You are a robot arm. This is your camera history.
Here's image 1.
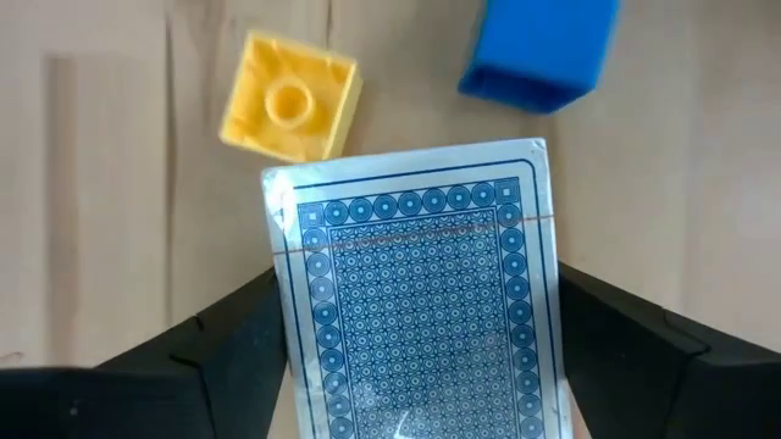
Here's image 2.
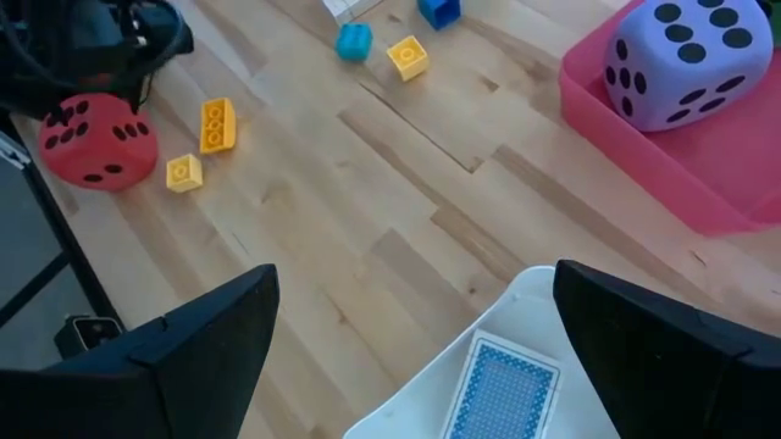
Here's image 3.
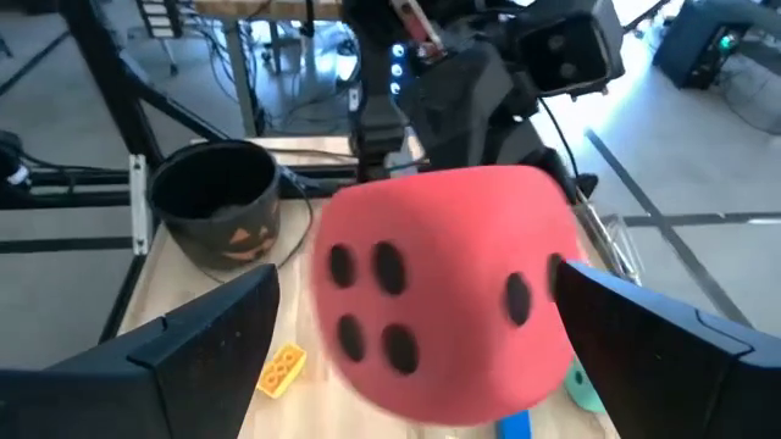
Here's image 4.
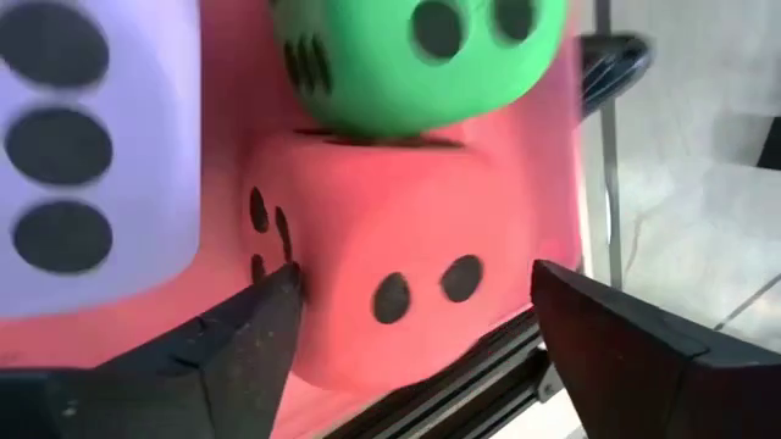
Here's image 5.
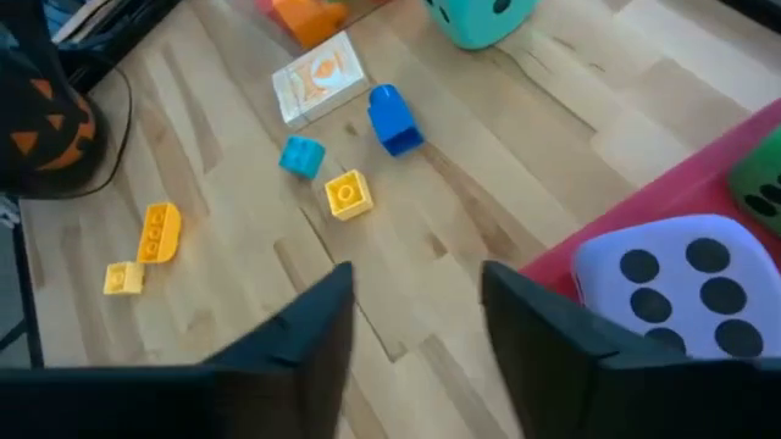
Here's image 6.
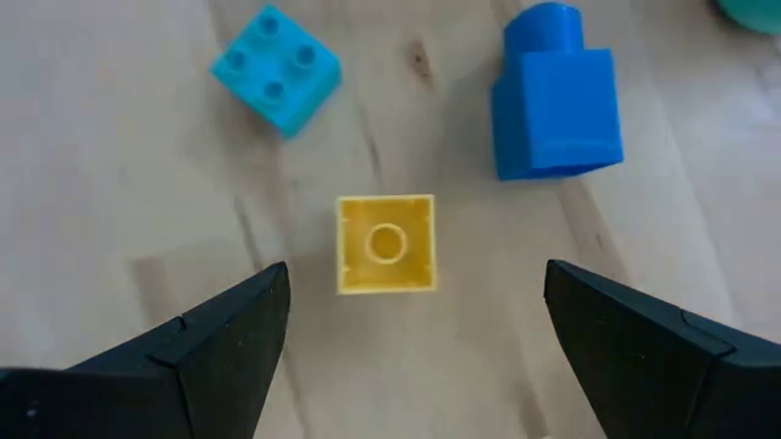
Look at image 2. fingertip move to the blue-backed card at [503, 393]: Right by 6.9 cm; down by 15.7 cm; forward by 11.9 cm
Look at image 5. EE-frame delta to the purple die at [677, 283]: Right by 12.6 cm; down by 4.0 cm; forward by 6.8 cm
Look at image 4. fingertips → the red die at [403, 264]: 0.8 cm
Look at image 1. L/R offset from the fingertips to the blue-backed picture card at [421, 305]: Left by 0.3 cm
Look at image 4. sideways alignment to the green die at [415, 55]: Left by 0.3 cm
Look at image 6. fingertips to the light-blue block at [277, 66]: Left by 4.9 cm; up by 5.6 cm; forward by 5.0 cm
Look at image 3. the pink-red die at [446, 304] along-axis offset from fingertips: 0.6 cm
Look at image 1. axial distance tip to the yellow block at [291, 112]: 2.0 cm
